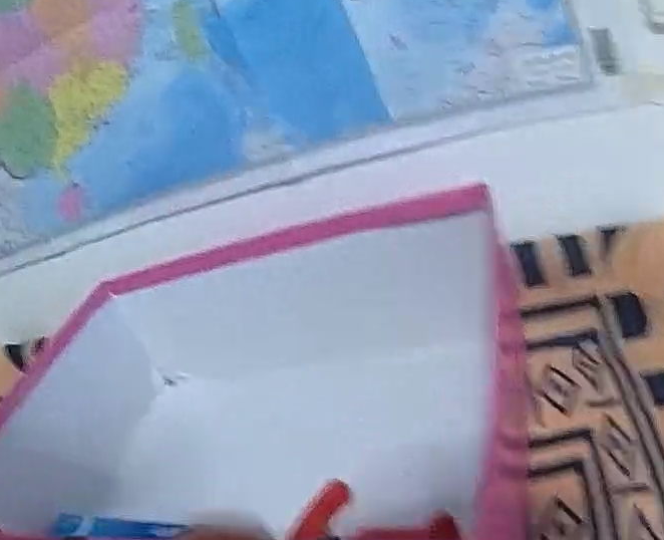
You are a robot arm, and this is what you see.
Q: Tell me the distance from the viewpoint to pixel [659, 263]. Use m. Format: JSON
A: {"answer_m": 0.341}
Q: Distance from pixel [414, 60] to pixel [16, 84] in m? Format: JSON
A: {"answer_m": 0.307}
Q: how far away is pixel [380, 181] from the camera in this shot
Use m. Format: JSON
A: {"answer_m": 0.408}
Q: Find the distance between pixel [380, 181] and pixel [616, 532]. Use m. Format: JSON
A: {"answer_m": 0.257}
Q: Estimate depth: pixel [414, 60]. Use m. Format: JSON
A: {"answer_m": 0.362}
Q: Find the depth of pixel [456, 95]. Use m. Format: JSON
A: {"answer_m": 0.366}
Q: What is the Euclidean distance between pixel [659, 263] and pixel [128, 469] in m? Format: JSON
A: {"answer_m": 0.380}
